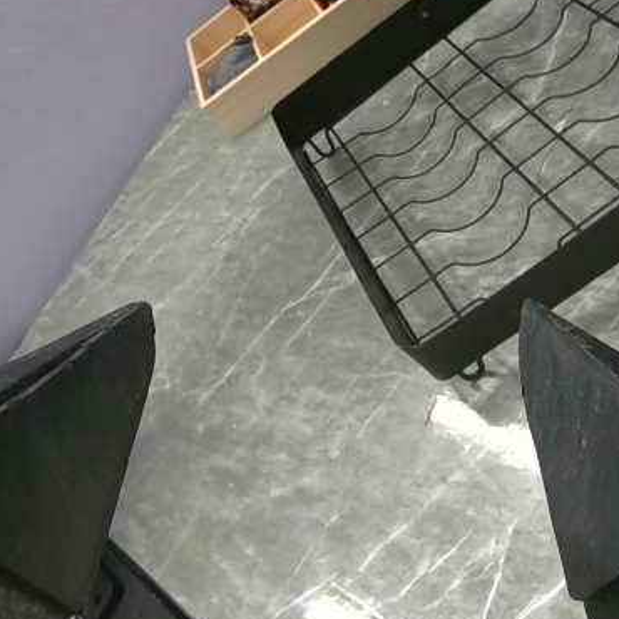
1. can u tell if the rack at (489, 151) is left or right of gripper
right
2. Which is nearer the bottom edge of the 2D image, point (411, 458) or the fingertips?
point (411, 458)
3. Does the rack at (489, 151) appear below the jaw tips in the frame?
no
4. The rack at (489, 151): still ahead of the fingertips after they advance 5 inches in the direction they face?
yes
